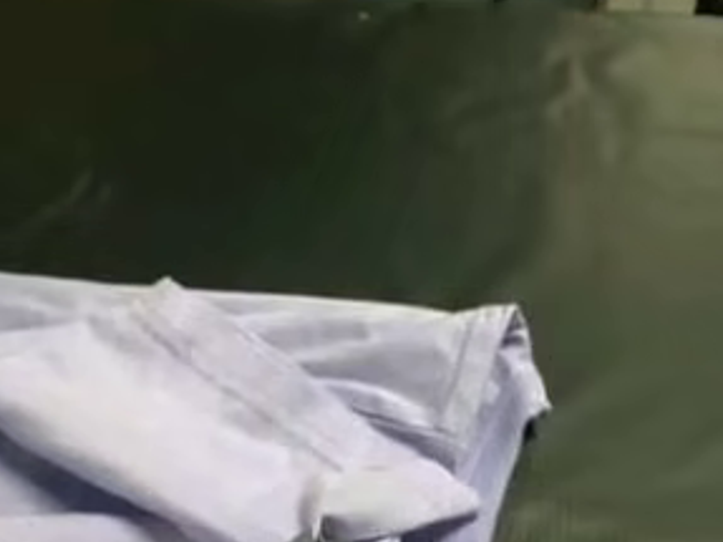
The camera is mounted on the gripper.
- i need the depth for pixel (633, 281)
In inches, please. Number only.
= 13.5
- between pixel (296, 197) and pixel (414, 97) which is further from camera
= pixel (414, 97)
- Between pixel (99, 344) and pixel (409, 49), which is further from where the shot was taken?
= pixel (409, 49)
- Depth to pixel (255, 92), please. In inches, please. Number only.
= 18.8
